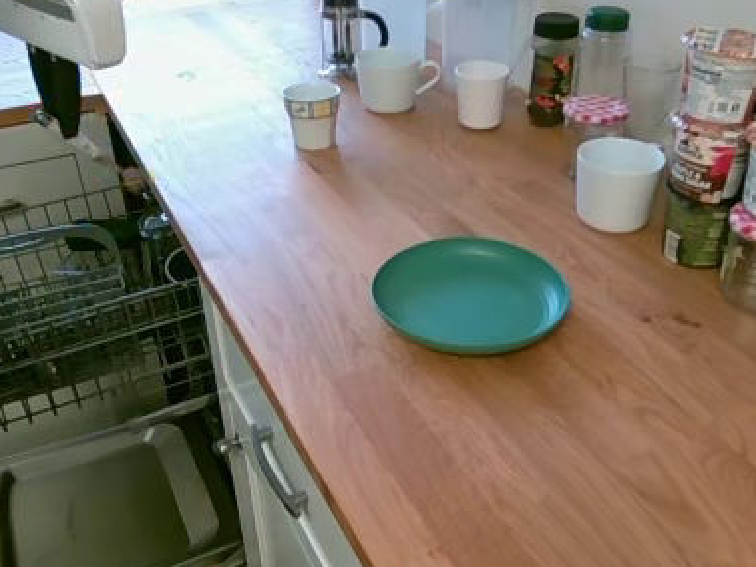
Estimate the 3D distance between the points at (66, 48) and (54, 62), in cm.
4.4
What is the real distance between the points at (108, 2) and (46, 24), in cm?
7.9
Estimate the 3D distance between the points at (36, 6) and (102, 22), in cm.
8.5
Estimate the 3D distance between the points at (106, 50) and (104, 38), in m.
0.011
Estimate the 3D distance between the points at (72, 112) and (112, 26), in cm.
13.6
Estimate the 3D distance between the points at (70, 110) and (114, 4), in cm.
14.7
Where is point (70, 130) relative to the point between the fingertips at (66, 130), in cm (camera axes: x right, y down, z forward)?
0.8, 0.2, -0.9
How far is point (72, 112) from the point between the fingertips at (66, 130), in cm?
2.8
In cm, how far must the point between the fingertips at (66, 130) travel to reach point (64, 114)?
3.0
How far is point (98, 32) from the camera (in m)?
0.717
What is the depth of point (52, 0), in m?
0.732
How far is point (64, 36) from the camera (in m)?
0.739
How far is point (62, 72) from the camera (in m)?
0.785
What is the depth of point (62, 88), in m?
0.794
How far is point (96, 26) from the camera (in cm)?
71.4
